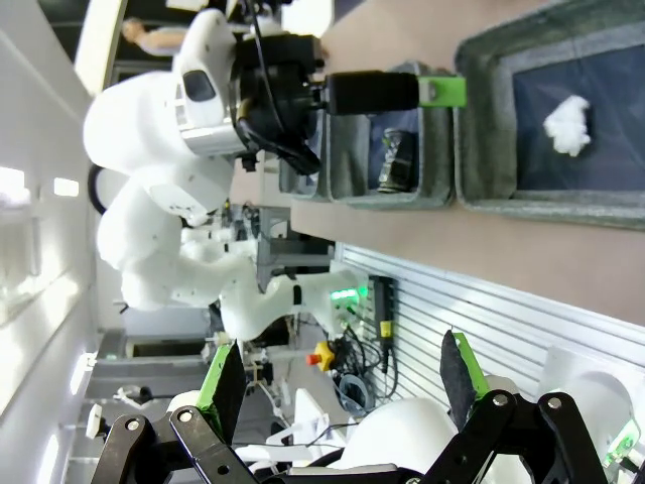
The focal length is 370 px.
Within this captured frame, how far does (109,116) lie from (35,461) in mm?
3191

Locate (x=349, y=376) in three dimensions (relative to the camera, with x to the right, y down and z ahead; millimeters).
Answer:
(82, 372, 1048)

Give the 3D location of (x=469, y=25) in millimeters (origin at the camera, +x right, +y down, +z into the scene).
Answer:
(236, -358, 480)

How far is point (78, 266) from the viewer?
408.7 centimetres

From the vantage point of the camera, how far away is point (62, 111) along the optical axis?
324.4cm

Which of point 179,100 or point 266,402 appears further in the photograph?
point 266,402

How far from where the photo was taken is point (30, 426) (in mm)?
2032

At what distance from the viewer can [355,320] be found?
1.056m

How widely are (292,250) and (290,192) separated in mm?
1179

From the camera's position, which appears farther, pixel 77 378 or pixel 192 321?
pixel 192 321

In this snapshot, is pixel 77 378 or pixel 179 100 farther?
pixel 77 378

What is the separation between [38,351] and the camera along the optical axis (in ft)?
8.305

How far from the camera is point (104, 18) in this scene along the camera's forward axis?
4241 millimetres

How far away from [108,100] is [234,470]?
0.333 meters

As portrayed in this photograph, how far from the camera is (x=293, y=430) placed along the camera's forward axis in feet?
3.804

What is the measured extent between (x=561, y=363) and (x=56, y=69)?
445.2 cm

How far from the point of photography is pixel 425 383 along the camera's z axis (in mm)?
808

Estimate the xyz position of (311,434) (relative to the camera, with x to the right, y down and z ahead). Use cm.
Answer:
(-3.0, 58.8, 108.6)

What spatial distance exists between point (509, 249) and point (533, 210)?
0.426 feet

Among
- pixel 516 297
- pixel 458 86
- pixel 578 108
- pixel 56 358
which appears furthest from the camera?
pixel 56 358

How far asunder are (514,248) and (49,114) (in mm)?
4118

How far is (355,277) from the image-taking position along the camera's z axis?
3.608ft

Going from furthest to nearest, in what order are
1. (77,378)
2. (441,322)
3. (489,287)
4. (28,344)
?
(77,378), (28,344), (441,322), (489,287)
